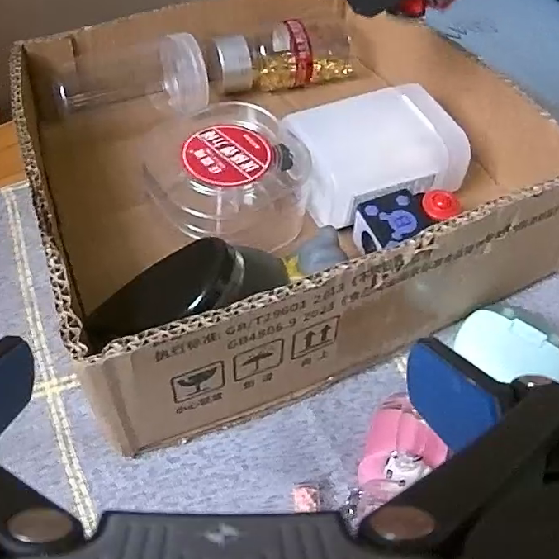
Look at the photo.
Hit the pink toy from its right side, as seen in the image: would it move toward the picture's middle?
yes

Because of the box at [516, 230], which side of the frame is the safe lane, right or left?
left

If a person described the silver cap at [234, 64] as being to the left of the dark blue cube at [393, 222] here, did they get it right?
yes

